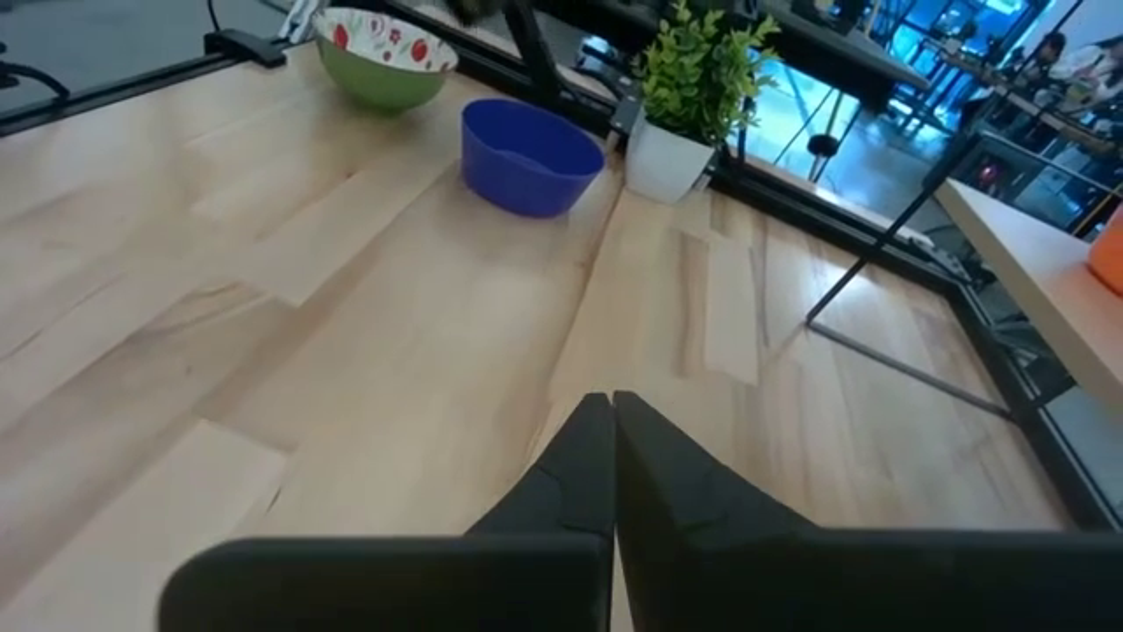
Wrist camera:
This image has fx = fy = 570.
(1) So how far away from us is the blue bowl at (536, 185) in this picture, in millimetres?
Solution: 420 mm
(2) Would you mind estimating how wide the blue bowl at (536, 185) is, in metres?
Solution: 0.100 m
